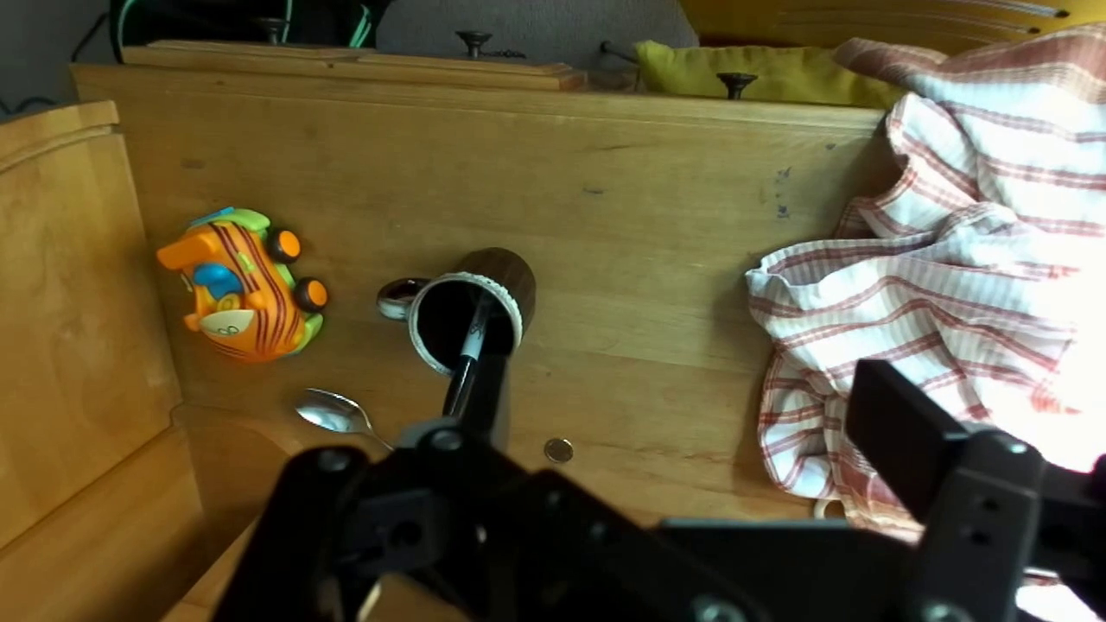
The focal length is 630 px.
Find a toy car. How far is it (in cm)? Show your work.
Pixel: (259, 307)
Endpoints: (205, 216), (283, 355)
Size in pixels = √((283 - 205)² + (355 - 216)²) = 159 px
Real size ≈ 11.8 cm
Depth = focal length × real size / size in pixels = 630 × 11.8 / 159 = 46.8 cm
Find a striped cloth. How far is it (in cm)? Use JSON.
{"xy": [950, 288], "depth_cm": 37.8}
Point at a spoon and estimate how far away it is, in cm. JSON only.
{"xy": [328, 409], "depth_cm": 54.6}
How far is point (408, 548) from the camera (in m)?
0.115
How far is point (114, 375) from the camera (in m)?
0.515
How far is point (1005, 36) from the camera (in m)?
0.537
